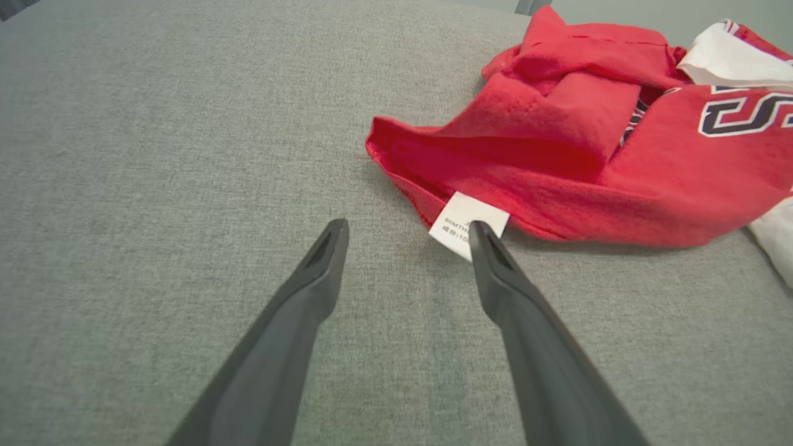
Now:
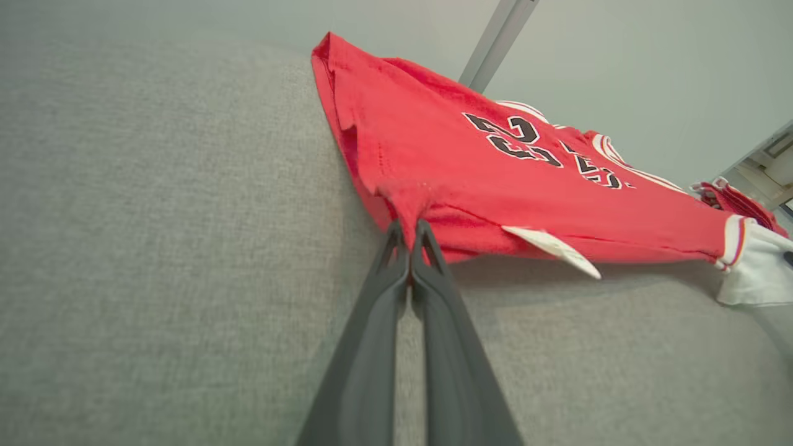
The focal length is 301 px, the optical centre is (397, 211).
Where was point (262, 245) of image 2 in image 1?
[341, 95]
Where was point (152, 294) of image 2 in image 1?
[276, 117]
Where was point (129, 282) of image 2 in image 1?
[261, 111]
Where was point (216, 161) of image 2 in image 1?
[304, 50]
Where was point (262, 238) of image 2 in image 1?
[341, 91]
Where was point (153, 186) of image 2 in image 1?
[266, 64]
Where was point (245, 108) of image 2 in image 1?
[320, 18]
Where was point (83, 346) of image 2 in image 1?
[240, 139]
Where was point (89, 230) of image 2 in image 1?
[233, 87]
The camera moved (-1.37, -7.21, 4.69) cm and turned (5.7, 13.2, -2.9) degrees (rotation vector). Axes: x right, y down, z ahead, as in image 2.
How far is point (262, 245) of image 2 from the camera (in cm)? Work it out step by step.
In image 1: (341, 95)
Lens distortion: small
With the camera's turn undone = (341, 95) rotated by (-5.7, -13.2, 2.9) degrees = (274, 117)
Parallax in y = 117 − 245 = -128 px
Pixels from centre = 117 − 211 = -94 px
Depth = (focal length × move down − pixels from centre × move ahead) / parallax = (301 × (-7.21) − (-94) × 4.69) / (-128) = (-2170.21 − (-440.86)) / (-128) = -1729.35 / (-128) = 13.5 cm
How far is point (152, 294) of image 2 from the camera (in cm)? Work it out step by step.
In image 1: (276, 117)
Lens distortion: too large to triangulate
Depth ≈ 10.7 cm
